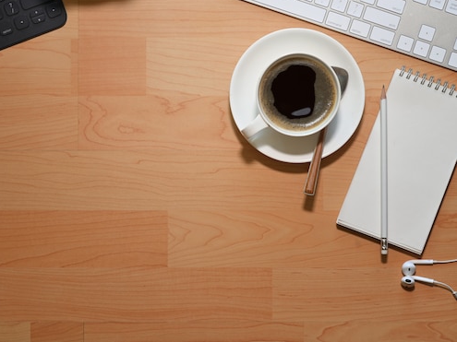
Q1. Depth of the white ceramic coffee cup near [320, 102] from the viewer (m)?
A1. 0.94 meters.

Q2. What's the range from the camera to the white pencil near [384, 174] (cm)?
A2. 95 centimeters.

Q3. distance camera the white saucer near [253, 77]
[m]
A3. 0.95 meters.

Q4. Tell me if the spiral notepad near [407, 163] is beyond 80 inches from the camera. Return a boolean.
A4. False

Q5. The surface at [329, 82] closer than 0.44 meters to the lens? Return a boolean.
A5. False

